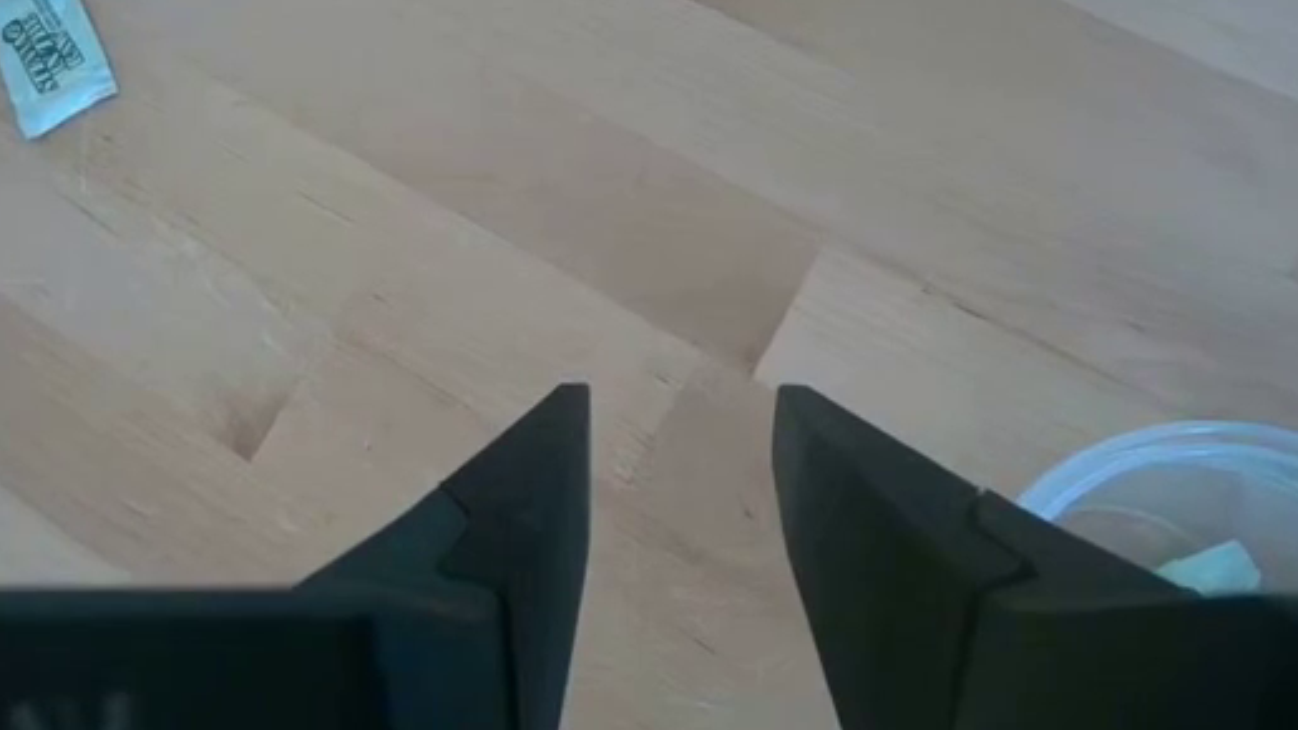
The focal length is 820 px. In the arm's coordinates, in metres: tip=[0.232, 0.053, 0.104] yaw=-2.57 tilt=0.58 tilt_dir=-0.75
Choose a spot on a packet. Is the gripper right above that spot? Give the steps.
Packet: at (1218, 567)
Where the gripper would land: (723, 452)
Error right in the picture ≈ 0.121 m
Error up in the picture ≈ -0.029 m
Picture right, in the arm's axes = (cos(yaw), sin(yaw)) = (cos(-2.57), sin(-2.57)) = (-0.841, -0.541)
Picture up, in the arm's axes = (-sin(yaw), cos(yaw)) = (0.541, -0.841)
Move = error right × picture right + error up × picture up = 0.121 × (-0.841, -0.541) + (-0.029) × (0.541, -0.841) = (-0.117, -0.041) m
Goal = tip + move = (0.232, 0.053) + (-0.117, -0.041) = (0.115, 0.012) m
Length of the move = √((-0.117)² + (-0.041)²) = 0.124 m
Lined up (within 0.02 m)? 0.124 ≥ 0.02, so no
